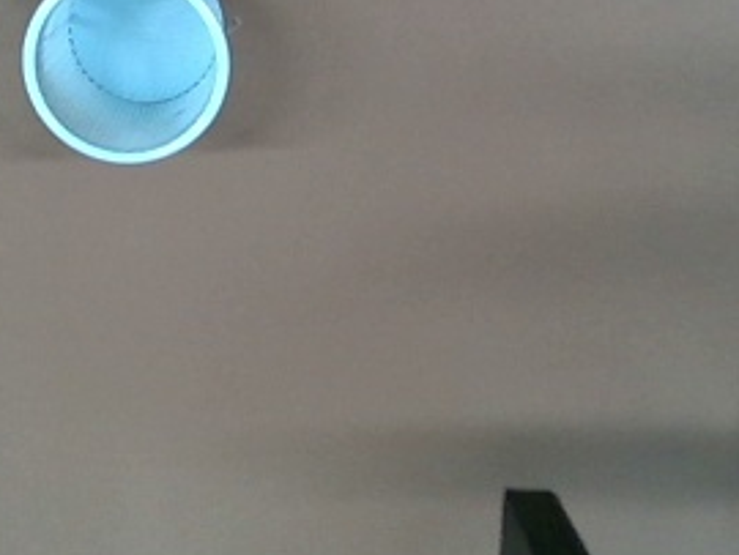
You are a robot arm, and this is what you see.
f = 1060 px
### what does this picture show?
it's a view looking down at a plain brownish-grey surface with a light blue round mesh container near the top left and a dark gripper tip poking in at the bottom.

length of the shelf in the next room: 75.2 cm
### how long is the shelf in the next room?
75.2 cm

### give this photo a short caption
mesh container on a plain surface

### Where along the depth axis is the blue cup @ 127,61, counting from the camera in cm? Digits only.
53.8

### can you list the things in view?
a light blue round mesh container, a dark gripper tip, a plain brownish-grey surface

